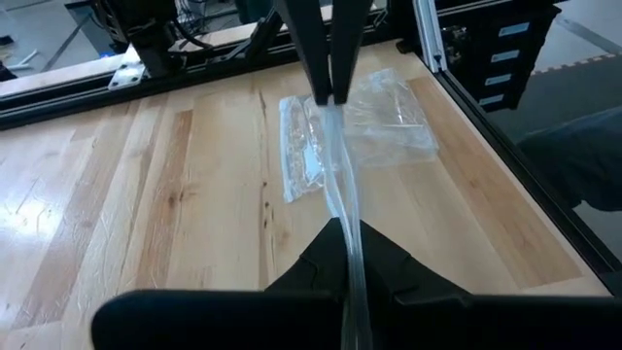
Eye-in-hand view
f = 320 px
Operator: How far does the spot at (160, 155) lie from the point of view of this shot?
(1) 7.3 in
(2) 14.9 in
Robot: 2
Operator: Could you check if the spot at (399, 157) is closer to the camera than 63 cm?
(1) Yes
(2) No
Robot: 1
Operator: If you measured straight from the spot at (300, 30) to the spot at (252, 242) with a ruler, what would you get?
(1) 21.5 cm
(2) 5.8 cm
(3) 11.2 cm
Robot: 1
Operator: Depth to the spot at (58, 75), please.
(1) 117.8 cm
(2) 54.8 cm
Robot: 2
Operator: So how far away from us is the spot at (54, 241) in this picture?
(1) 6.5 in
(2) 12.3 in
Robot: 2
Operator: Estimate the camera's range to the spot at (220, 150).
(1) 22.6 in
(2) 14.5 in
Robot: 2
